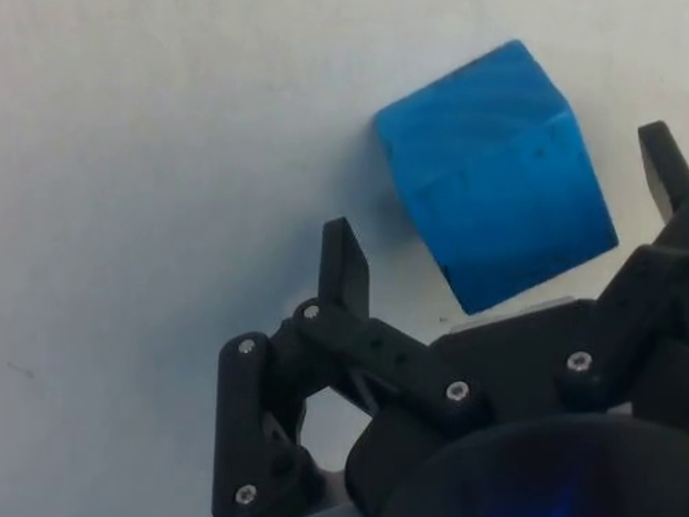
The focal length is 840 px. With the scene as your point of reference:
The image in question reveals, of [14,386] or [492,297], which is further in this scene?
[14,386]

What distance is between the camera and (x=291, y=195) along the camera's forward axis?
10.65 inches

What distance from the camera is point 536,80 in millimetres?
234

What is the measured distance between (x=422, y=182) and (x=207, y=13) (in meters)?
0.074

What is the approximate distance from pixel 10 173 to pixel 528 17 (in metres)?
0.158

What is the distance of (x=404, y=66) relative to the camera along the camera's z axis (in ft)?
0.825

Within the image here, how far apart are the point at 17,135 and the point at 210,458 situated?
15.0 cm

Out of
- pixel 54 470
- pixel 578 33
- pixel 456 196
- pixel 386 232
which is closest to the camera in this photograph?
pixel 456 196

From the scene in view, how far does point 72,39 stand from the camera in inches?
9.16

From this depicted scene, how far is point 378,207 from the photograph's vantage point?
0.913ft

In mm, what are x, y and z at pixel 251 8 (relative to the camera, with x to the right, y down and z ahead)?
(-25, -68, 235)

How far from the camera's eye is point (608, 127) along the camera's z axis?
27.4 cm

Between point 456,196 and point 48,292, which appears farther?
point 48,292

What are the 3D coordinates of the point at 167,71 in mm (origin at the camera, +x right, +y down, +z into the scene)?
(-49, -52, 241)

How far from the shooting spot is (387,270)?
294mm

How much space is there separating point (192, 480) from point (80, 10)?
191mm

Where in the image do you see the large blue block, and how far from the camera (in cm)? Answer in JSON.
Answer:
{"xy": [498, 174], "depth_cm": 22.6}

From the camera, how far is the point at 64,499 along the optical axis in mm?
334
